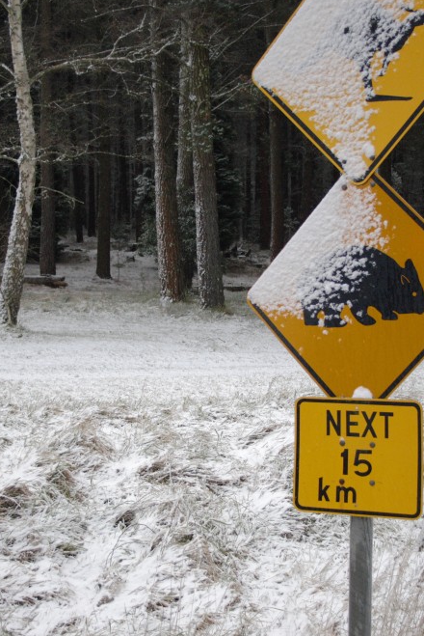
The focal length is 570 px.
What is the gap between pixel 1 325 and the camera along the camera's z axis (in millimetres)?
12140

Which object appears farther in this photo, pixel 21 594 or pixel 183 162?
pixel 183 162

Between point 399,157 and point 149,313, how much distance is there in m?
28.4

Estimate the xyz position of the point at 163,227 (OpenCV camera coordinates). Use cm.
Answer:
(-139, -258, 1655)

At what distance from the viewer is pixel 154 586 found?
345 centimetres

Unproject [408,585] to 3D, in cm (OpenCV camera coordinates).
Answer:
(112, 153, 323)

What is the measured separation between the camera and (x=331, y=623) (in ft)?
9.99

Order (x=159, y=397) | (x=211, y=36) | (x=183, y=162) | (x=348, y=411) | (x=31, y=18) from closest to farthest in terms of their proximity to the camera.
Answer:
1. (x=348, y=411)
2. (x=159, y=397)
3. (x=211, y=36)
4. (x=183, y=162)
5. (x=31, y=18)

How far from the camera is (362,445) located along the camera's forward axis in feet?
6.49

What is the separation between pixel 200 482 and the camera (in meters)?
4.52

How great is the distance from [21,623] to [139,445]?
79.3 inches

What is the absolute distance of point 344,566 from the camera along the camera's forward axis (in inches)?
145

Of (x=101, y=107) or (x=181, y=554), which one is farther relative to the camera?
(x=101, y=107)

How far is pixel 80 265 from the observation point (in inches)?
1151

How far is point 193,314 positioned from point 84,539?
12000 millimetres

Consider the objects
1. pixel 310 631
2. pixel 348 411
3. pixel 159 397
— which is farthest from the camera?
pixel 159 397

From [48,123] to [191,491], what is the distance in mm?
13648

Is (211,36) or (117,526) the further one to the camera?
(211,36)

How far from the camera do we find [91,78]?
24000mm

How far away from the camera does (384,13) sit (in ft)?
6.79

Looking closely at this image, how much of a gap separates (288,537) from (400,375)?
2480mm

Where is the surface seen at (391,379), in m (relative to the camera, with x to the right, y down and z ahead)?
(0.62, 0.21, 1.98)

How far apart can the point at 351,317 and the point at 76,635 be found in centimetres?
233
